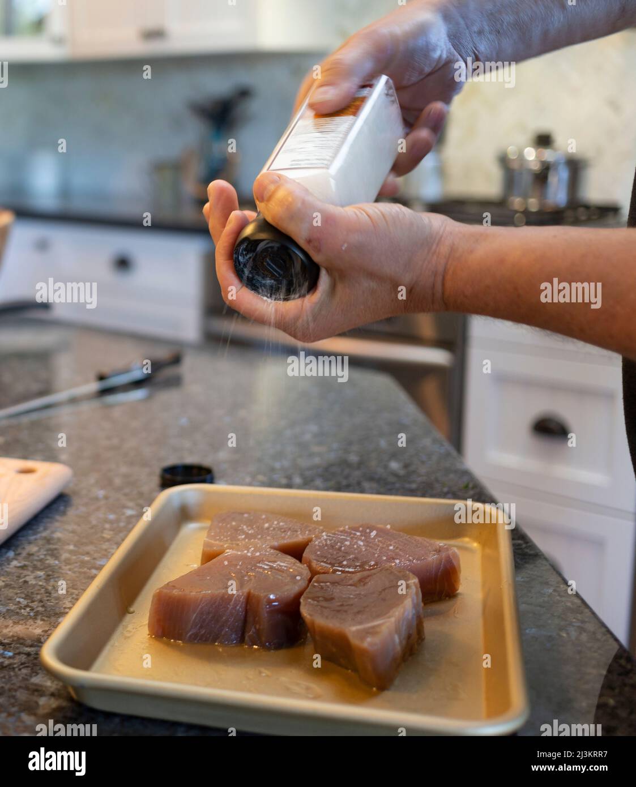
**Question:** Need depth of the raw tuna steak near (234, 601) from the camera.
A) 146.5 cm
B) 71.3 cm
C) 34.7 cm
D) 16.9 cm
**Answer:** B)

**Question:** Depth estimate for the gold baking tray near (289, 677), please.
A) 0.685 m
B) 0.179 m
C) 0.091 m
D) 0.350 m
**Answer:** A)

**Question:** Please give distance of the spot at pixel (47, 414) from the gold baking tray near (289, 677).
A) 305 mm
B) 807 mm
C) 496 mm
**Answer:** C)

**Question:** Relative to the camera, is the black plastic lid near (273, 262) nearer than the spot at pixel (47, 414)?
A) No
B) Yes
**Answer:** B)

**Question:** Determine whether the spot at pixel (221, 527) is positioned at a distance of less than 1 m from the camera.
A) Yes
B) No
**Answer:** A)

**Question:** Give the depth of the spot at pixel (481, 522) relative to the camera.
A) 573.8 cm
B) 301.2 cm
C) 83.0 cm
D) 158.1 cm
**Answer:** C)

